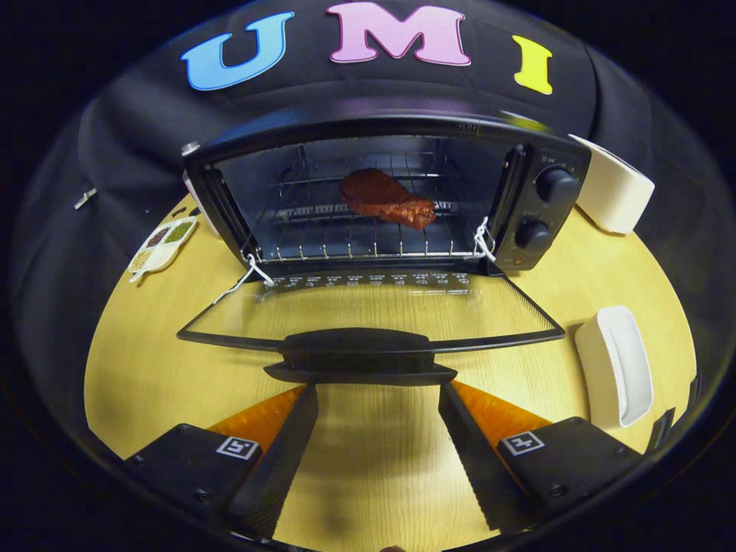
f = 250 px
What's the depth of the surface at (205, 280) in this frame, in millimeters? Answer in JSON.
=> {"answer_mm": 299}
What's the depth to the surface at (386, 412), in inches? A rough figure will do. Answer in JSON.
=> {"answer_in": 7}
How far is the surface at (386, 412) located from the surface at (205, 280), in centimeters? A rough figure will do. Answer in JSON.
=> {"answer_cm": 30}
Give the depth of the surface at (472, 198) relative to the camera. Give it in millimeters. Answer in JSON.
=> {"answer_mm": 251}
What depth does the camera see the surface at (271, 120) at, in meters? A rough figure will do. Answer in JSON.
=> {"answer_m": 0.16}
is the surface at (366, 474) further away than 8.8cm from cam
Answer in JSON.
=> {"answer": true}
